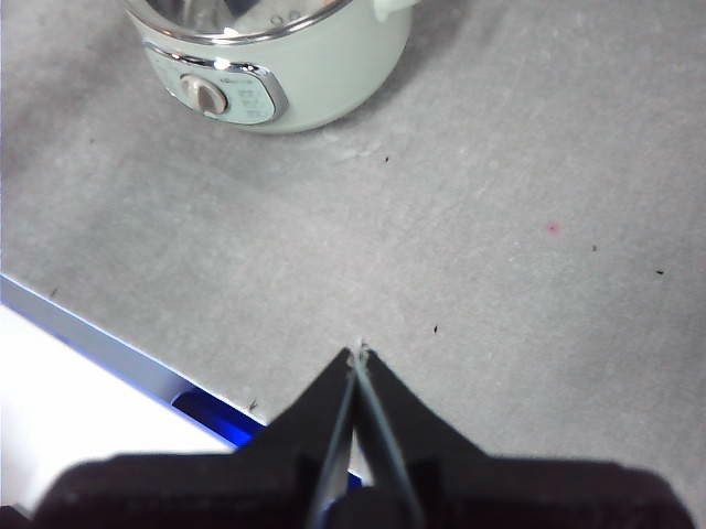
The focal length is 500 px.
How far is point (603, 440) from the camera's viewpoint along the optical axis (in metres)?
0.37

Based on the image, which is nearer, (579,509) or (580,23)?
(579,509)

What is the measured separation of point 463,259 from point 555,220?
8.4cm

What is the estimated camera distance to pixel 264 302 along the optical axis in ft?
1.41

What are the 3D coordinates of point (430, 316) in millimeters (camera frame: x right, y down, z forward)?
(57, 45, 410)

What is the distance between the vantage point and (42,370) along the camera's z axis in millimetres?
436

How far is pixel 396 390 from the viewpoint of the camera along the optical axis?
0.10 m

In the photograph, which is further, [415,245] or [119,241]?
[119,241]

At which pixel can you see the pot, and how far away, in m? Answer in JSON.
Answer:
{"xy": [298, 76], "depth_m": 0.388}

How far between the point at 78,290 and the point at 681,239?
0.52m

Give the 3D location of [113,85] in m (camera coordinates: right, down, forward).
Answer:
(-0.258, -0.184, 0.518)

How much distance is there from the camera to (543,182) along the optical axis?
0.43 metres

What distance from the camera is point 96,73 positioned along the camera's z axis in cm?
52.6

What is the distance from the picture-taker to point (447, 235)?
0.43 m

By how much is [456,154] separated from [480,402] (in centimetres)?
21.7

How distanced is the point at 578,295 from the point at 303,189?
0.831 ft

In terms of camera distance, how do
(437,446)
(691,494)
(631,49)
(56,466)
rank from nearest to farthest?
(437,446), (691,494), (56,466), (631,49)

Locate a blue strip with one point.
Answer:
[121,357]

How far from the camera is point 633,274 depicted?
40.0 cm
